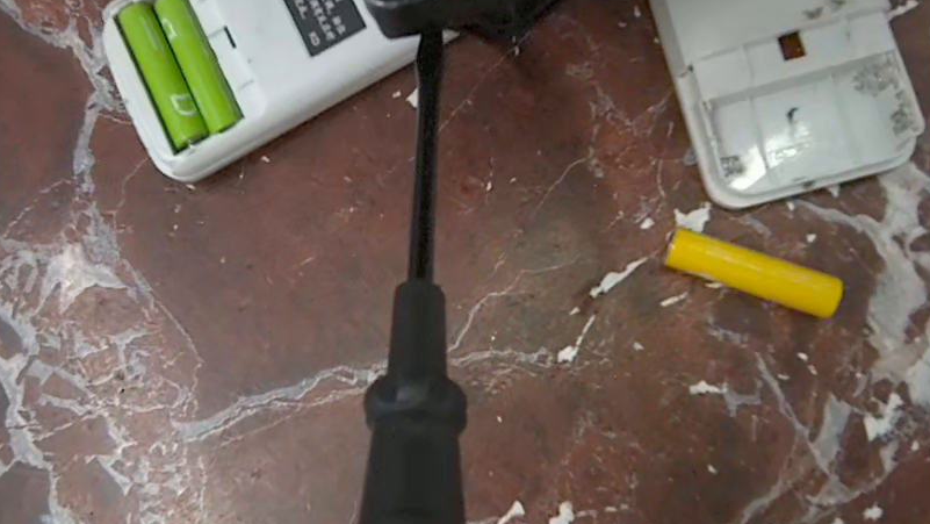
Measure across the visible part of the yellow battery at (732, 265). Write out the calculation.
True size ≈ 4.4 cm
Edges: (670, 245), (840, 301)
Size in pixels = √((840 - 670)² + (301 - 245)²) = 179 px
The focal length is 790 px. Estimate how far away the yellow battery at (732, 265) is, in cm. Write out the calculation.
Distance from the camera = focal length × true size / size in pixels = 790 × 4.4 / 179 = 19.4 cm
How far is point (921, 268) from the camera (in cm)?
20.7
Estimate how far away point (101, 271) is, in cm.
23.2
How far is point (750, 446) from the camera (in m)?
0.205
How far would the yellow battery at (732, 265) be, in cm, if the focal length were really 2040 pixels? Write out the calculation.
Distance from the camera = focal length × true size / size in pixels = 2040 × 4.4 / 179 = 50.1 cm
